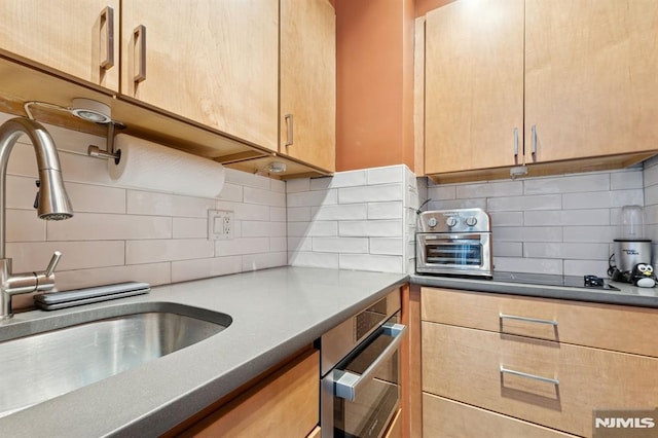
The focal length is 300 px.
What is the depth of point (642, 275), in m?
1.150
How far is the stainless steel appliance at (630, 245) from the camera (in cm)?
126.6
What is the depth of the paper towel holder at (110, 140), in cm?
83.0
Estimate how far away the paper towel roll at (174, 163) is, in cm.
89.2
